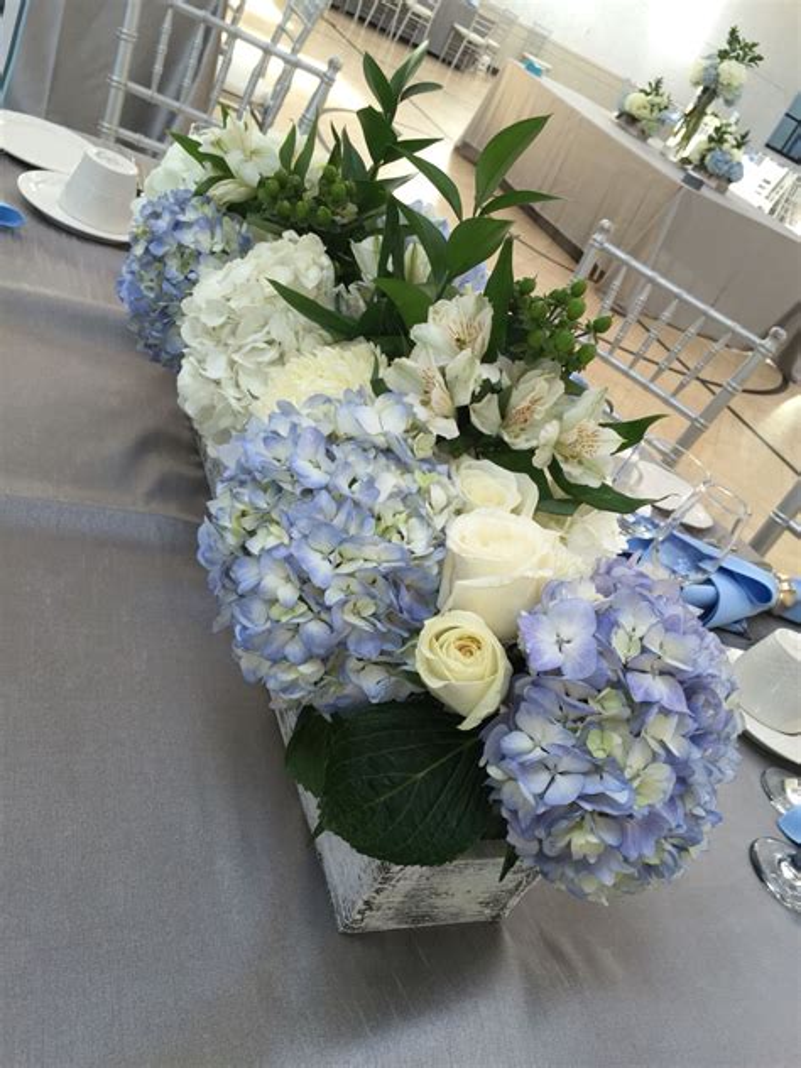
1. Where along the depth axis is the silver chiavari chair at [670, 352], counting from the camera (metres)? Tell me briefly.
Approximately 1.83 m.
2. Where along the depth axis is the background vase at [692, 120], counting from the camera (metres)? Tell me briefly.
Approximately 4.24 m.
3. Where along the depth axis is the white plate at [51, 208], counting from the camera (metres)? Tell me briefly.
Approximately 1.25 m.
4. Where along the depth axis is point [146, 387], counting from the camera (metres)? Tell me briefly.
Approximately 1.13 m.
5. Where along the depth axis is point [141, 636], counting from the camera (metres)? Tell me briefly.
Approximately 0.91 m.
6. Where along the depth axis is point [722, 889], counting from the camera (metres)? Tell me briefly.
Approximately 0.98 m.
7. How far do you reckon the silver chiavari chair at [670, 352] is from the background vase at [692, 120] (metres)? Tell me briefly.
roughly 2.77 m
